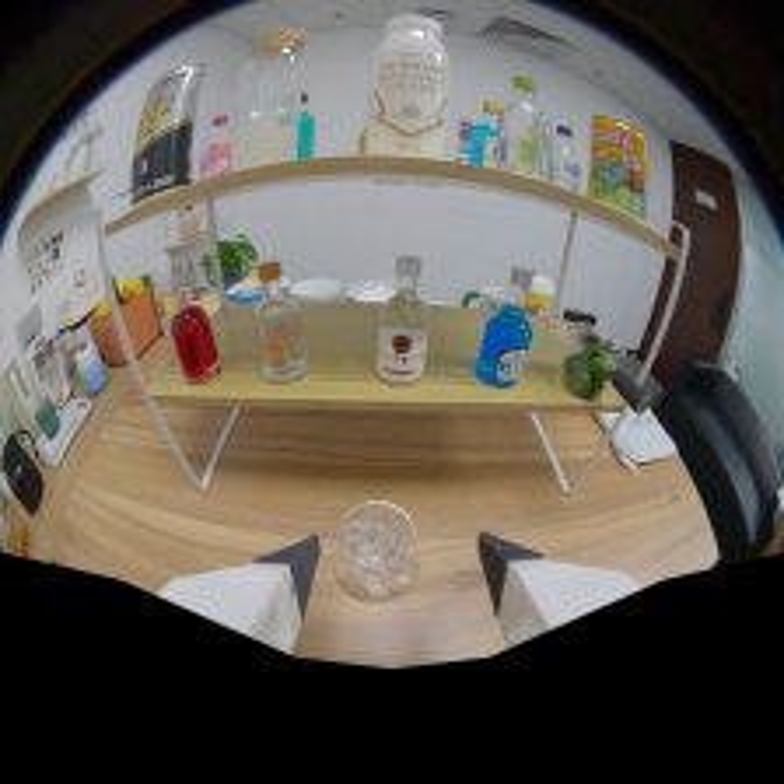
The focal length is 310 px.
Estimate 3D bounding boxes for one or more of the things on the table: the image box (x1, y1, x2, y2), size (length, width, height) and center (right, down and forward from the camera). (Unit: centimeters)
clear glass cup: [332, 500, 420, 602], [7.5, 7.3, 7.5], [-1.2, 15.1, 24.8] cm

